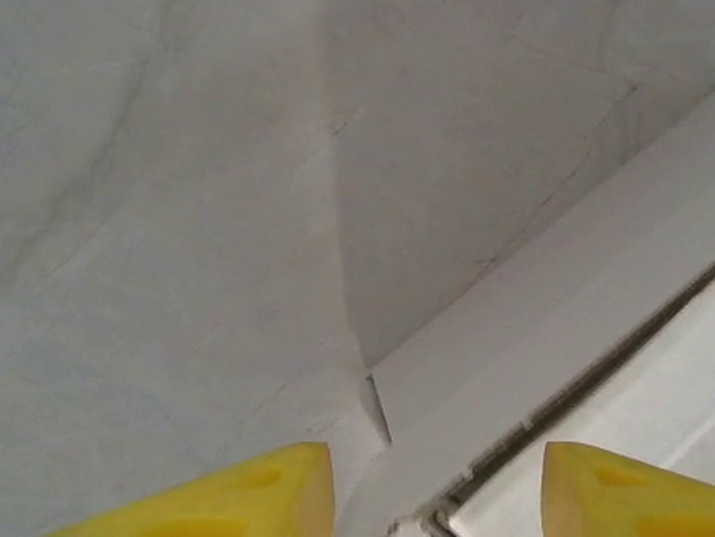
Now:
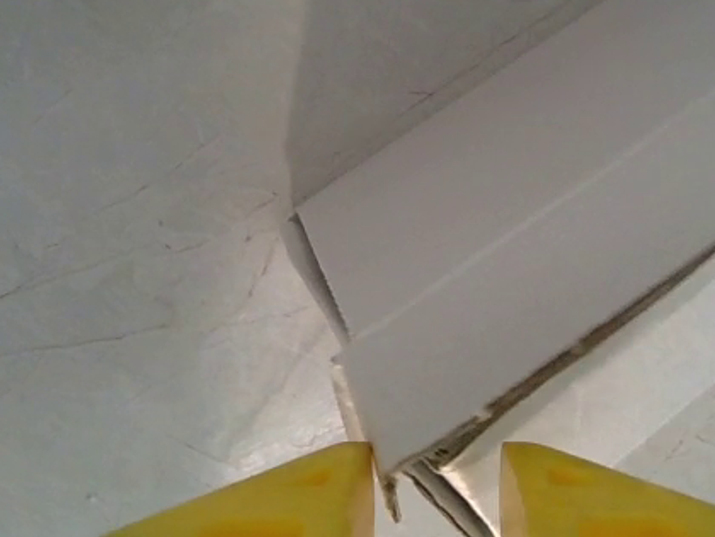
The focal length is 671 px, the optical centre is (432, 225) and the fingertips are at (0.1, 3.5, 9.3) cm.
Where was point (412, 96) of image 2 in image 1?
[478, 264]
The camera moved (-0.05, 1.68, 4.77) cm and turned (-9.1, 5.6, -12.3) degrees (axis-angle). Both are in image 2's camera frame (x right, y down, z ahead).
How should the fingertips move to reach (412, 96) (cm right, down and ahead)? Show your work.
Match in image 1: (478, 264)
Lens distortion: small
Corrected for the turn = (478, 264) rotated by (9.1, -5.6, 12.3) degrees = (415, 160)
Parallax in y = 160 - 96 = 64 px
Pixels from centre = 160 - 225 = -65 px
Depth = (focal length * move down - pixels from centre * move ahead) / parallax = (671 * 1.68 - (-65) * 4.77) / 64 = (1127.28 - (-310.05)) / 64 = 1437.33 / 64 = 22.5 cm
Right of the camera = (x - centre x) * depth / focal length = (412 - 432) * 22.5 / 671 = -0.7 cm
Down from the camera = (y - centre y) * depth / focal length = (96 - 225) * 22.5 / 671 = -4.3 cm
Offset = (right, down, depth) - fingertips = (-0.7, -4.3, 22.5) - (0.1, 3.5, 9.3) = (-0.8, -7.8, 13.2) cm
Between the fingers? no
